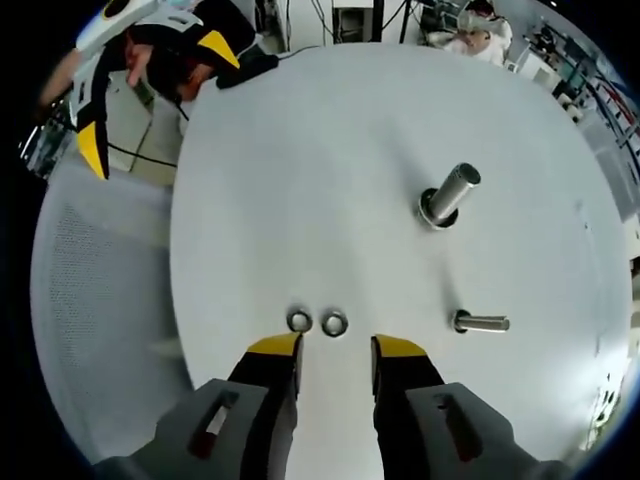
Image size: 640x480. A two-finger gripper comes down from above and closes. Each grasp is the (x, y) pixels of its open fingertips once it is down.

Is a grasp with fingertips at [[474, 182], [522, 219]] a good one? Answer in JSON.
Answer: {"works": false, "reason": "misses"}

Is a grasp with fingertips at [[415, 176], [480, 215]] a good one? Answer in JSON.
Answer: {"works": true}

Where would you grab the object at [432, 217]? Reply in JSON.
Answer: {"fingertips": [[427, 178], [468, 218]]}

